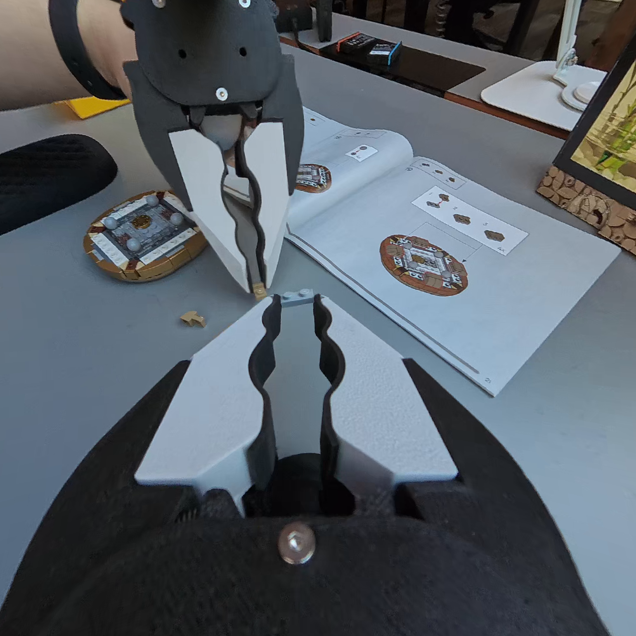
Work out how much farther the open instruction booklet located at 413,255 lies from the camera than the grey two-stud plate located at 296,297 does.
Approximately 10.9 centimeters.
Work out how much farther the spot at pixel 236,259 lies from the camera than the spot at pixel 326,418 does.
Approximately 12.2 centimeters.
Work out how much farther the spot at pixel 538,44 lies from the camera than the spot at pixel 567,36 does.
Approximately 215.0 centimeters.
Work out how much farther the yellow bin located at 91,108 lies from the camera than the spot at pixel 241,570 does.
Approximately 37.2 centimeters.
which one is more distant the spot at pixel 105,337 or the spot at pixel 570,508
The spot at pixel 105,337.
